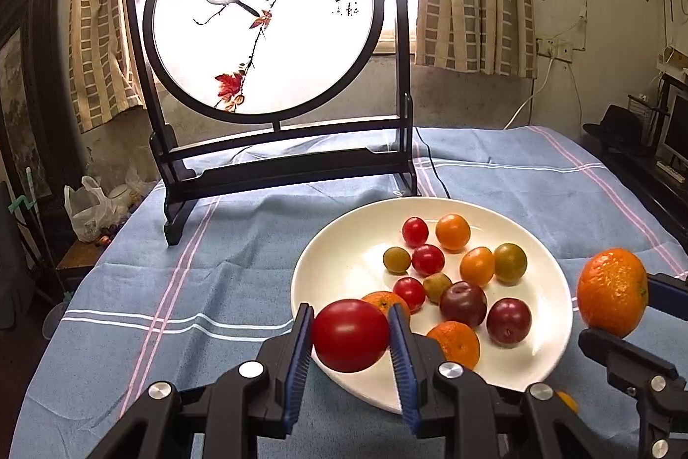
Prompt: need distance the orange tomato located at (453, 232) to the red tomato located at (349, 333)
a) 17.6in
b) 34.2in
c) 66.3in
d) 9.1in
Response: d) 9.1in

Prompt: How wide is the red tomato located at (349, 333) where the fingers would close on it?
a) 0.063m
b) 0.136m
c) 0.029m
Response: c) 0.029m

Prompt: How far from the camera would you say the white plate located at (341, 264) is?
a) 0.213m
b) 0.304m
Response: b) 0.304m

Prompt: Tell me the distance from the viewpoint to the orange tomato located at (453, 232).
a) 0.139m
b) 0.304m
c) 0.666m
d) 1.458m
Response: b) 0.304m

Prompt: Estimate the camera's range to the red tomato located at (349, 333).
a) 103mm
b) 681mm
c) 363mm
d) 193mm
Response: a) 103mm

